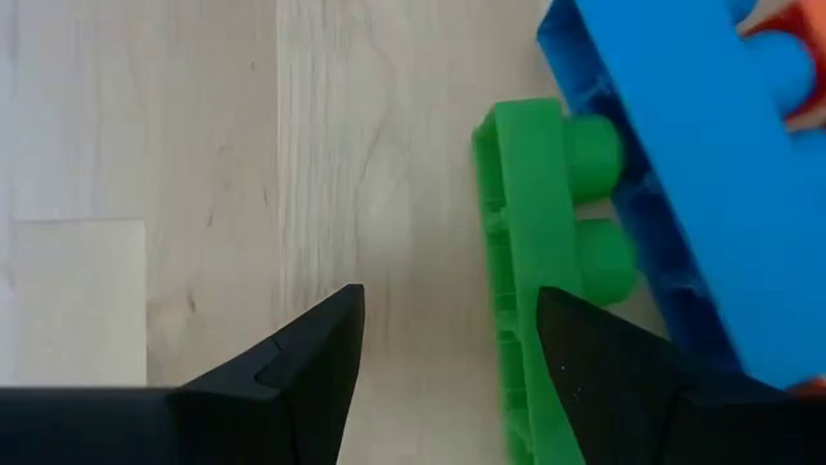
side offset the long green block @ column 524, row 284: right 2 centimeters
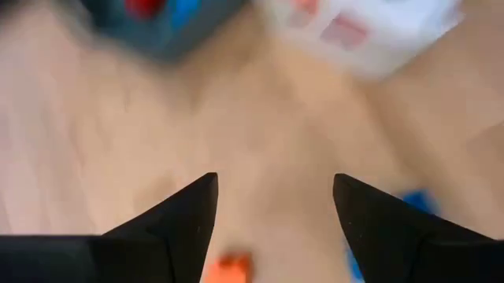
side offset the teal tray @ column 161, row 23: left 11 centimeters
